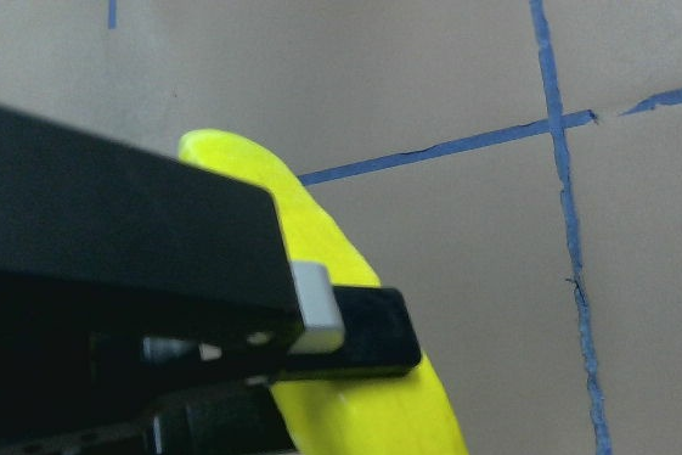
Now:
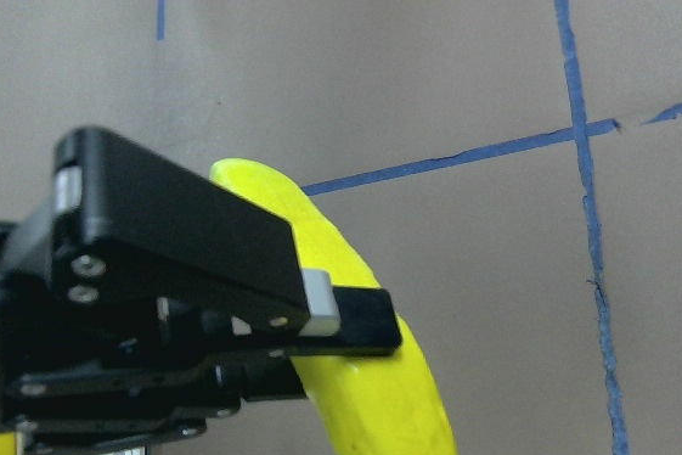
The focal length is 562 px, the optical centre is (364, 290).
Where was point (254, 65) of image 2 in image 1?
[213, 54]
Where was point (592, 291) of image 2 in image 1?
[572, 290]
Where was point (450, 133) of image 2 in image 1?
[421, 125]
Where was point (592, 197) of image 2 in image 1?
[570, 192]
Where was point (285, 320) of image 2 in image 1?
moved
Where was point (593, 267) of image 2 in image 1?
[572, 264]
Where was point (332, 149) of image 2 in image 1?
[296, 143]
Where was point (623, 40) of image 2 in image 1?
[598, 28]
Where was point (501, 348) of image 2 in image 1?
[478, 351]
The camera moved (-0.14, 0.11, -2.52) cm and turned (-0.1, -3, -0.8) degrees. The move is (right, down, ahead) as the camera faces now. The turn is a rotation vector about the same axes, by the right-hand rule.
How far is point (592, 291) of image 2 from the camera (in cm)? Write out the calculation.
Match in image 1: (572, 290)
Lens distortion: small
With the camera's turn undone = (572, 290) rotated by (0.1, 3, 0.8) degrees = (606, 292)
Shift in x = 606 − 592 = 14 px
Pixels from centre = 606 − 364 = 242 px
Depth = (focal length × move right − pixels from centre × move ahead) ÷ shift = (562 × (-0.14) − 242 × (-2.52)) ÷ 14 = (-78.68 − (-609.84)) ÷ 14 = 531.16 ÷ 14 = 37.9 cm
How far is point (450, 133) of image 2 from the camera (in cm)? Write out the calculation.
Match in image 1: (421, 125)
Lens distortion: small
With the camera's turn undone = (421, 125) rotated by (0.1, 3, 0.8) degrees = (453, 124)
Shift in y = 124 − 133 = -9 px, too small to triangulate
Estimated depth ≈ 44.6 cm
